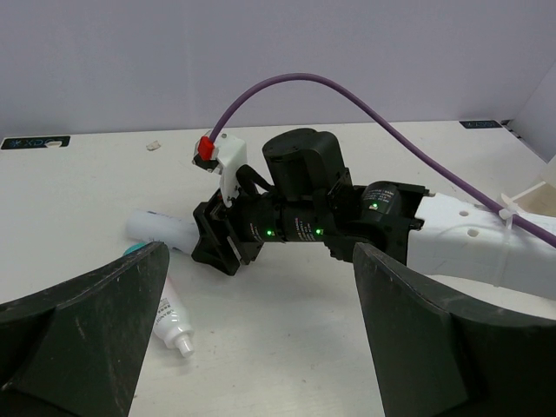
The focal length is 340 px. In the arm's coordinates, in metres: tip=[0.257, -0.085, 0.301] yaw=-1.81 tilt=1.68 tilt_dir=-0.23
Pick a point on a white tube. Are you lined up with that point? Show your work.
White tube: at (148, 226)
Where the gripper would land if lowered vertically: below the picture
Offset right in the picture ≈ -0.141 m
Offset up in the picture ≈ 0.226 m
Picture right, in the arm's axes = (cos(yaw), sin(yaw)) = (cos(-1.81), sin(-1.81)) = (-0.237, -0.972)
Picture up, in the arm's axes = (-sin(yaw), cos(yaw)) = (0.972, -0.237)
Move = offset right * picture right + offset up * picture up = -0.141 * (-0.237, -0.972) + 0.226 * (0.972, -0.237) = (0.253, 0.083) m
New position = tip + move = (0.257, -0.085) + (0.253, 0.083) = (0.510, -0.002) m
Distance to move = sqrt(0.253^2 + 0.083^2) = 0.266 m
Lined up (within 0.02 m)? 0.266 >= 0.02, so no
